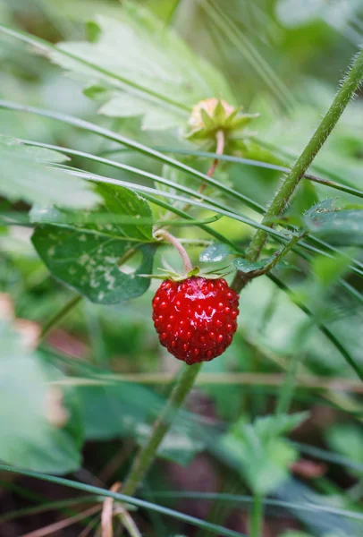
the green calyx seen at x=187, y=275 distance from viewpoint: 11.1 centimeters.
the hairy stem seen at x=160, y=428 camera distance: 12.4 centimeters.
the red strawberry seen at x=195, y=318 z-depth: 10.8 centimeters.
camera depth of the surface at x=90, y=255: 12.1 centimeters.
